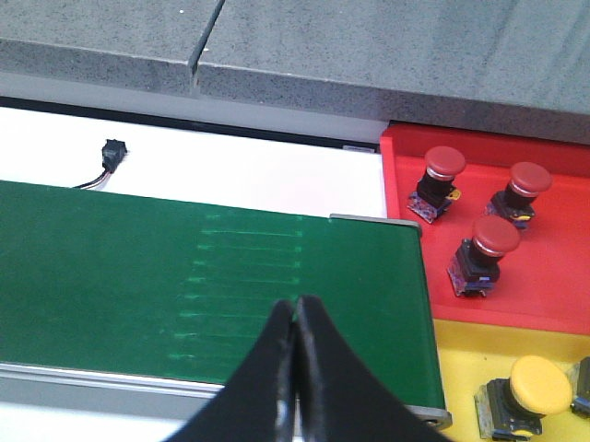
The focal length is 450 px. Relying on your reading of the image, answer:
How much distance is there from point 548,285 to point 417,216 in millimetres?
136

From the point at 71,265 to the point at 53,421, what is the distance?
0.111 m

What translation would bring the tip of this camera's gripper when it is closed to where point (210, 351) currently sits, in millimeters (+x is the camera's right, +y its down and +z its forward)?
(-56, 59, 179)

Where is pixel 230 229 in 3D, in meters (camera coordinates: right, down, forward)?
(-0.049, 0.015, 0.362)

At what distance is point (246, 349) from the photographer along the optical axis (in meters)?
0.298

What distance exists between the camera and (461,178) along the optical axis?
1.740ft

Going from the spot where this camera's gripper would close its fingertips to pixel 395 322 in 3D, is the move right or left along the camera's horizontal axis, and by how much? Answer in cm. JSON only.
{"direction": "right", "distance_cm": 7.0}

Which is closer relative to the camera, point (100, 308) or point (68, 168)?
point (100, 308)

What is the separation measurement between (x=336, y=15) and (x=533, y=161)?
298mm

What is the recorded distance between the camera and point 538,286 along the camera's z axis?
434 millimetres

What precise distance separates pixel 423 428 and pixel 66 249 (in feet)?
1.083

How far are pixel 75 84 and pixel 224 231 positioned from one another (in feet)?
0.973

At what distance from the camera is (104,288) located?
1.043 feet

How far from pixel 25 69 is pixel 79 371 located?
370 millimetres

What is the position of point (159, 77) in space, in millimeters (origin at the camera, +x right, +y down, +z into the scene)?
(-141, -141, 486)

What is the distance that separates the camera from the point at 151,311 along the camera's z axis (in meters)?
0.310

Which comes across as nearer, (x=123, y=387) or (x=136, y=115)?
(x=123, y=387)

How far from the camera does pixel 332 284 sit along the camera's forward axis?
0.338 metres

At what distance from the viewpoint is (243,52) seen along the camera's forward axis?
495mm

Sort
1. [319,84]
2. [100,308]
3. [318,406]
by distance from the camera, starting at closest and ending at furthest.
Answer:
[318,406] → [100,308] → [319,84]

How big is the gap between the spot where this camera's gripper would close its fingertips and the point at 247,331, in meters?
0.200

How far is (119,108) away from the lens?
0.544m

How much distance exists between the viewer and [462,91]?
48.2cm

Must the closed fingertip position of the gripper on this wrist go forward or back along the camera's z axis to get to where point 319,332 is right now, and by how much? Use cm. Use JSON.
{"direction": "back", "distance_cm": 2.4}

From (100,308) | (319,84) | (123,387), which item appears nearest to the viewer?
(123,387)

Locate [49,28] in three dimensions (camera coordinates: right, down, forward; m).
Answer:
(-0.261, -0.196, 0.492)

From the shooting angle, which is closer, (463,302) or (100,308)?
(100,308)
